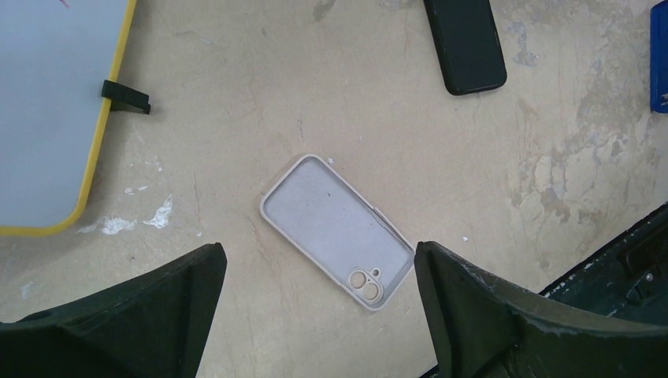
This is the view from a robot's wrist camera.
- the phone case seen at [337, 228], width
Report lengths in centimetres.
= 7.7
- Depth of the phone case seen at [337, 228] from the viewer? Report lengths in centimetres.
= 32.1
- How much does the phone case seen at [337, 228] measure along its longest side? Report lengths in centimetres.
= 15.4
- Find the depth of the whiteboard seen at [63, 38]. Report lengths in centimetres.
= 22.6
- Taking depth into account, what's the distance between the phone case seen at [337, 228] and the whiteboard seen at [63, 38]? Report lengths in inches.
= 9.8
